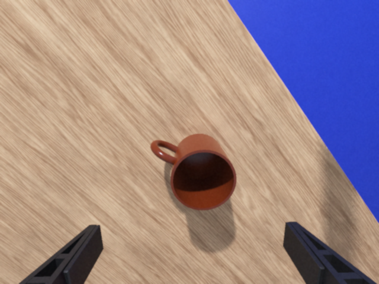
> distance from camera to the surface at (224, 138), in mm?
304 mm
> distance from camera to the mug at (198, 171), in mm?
313 mm
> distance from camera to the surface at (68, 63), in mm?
272 mm
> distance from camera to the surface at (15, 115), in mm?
289 mm
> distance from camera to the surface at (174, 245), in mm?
353 mm
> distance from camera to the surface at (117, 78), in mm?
278 mm
